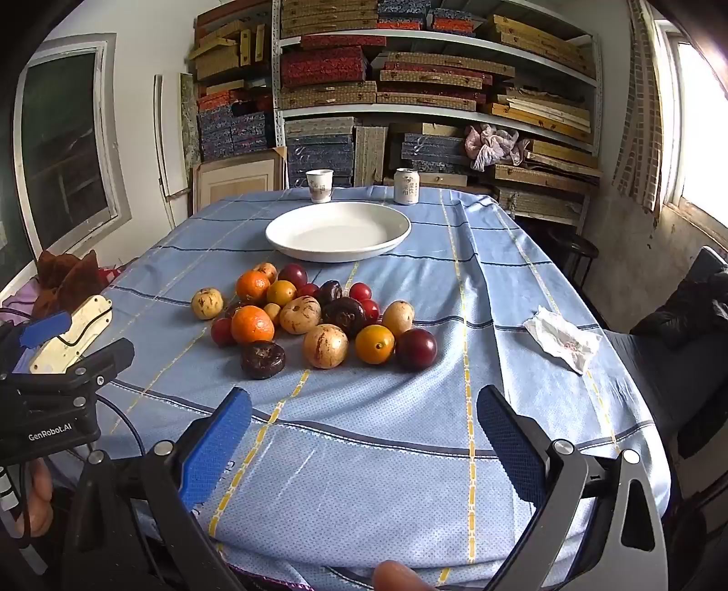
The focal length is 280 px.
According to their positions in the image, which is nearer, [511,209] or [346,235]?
[346,235]

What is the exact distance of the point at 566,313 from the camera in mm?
315

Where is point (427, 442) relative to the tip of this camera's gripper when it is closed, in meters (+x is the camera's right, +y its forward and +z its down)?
(0.046, 0.063, 0.064)

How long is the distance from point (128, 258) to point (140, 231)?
0.17 m

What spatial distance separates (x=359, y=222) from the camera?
0.55 m

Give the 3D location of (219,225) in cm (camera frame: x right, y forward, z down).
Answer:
(-35.5, 59.6, -20.6)

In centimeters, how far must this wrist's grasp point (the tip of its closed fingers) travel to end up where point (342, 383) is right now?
11.8

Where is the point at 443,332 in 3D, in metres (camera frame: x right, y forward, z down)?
(0.084, 0.295, 0.024)

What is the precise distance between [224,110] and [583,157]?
2.20m

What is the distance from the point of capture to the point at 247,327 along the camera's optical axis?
0.842ft

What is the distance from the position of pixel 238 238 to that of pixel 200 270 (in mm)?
125

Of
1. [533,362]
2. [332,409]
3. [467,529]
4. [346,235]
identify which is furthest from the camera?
[346,235]

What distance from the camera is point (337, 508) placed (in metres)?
0.15

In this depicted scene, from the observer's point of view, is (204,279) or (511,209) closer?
(204,279)

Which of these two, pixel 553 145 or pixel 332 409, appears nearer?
pixel 332 409

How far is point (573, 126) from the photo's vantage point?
993 mm

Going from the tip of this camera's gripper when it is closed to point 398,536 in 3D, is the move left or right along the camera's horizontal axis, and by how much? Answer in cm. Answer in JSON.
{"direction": "right", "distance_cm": 1.9}

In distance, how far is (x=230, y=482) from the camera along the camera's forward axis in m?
0.15

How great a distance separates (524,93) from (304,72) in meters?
1.22

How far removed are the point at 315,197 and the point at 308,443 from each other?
65.2 cm

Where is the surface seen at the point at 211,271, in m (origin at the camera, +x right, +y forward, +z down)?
(-0.261, 0.422, -0.066)

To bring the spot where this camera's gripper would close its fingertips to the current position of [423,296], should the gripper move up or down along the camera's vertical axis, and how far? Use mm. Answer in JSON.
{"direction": "up", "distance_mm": 55}

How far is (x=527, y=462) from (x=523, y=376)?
0.21 m

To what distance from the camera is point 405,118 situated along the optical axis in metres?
1.32

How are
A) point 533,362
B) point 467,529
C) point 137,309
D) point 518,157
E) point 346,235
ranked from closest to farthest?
point 467,529 < point 533,362 < point 137,309 < point 346,235 < point 518,157

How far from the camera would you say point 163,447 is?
60mm

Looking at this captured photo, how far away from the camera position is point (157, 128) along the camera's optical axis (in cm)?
100.5
